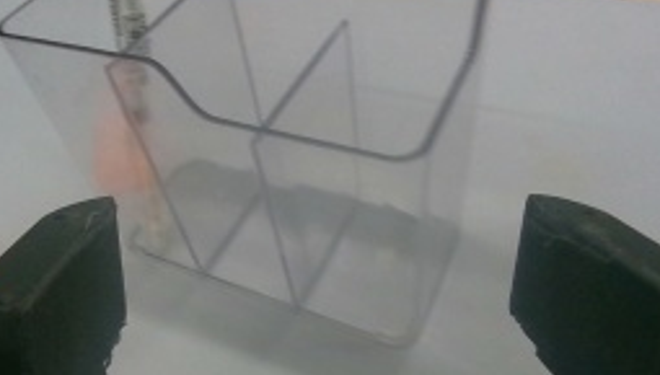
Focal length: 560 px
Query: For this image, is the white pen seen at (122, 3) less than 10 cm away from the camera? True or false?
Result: false
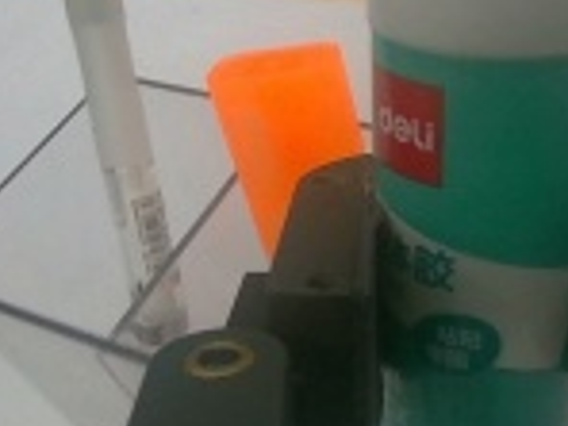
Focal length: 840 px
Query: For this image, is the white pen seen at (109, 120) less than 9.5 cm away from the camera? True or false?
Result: false
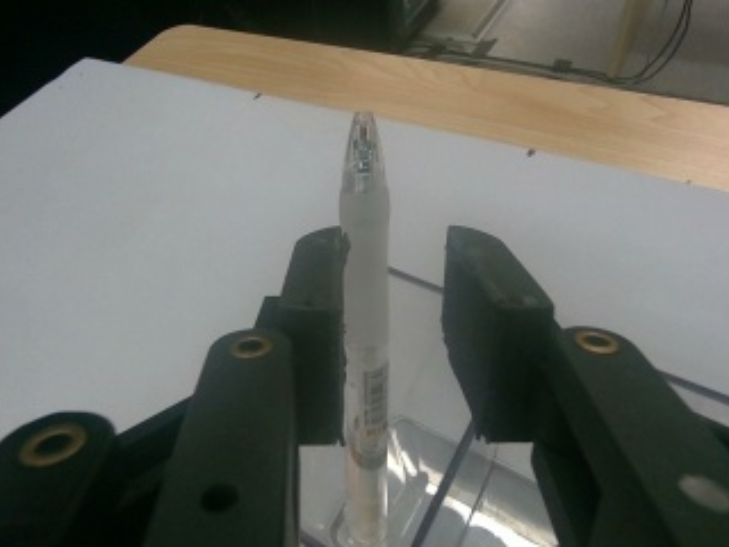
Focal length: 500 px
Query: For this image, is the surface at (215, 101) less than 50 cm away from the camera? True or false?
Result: true
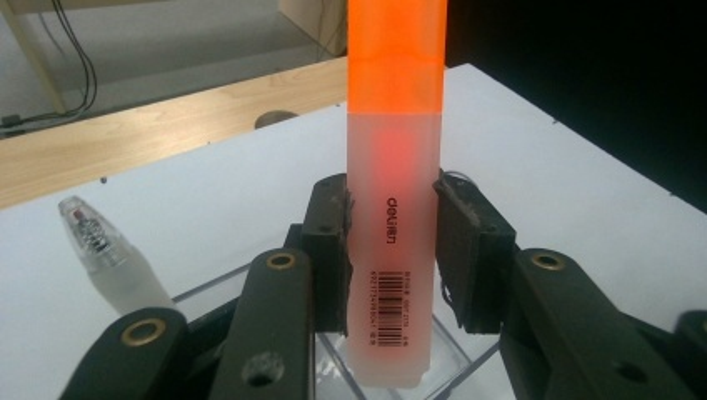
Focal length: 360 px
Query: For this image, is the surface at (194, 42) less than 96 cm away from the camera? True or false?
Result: false
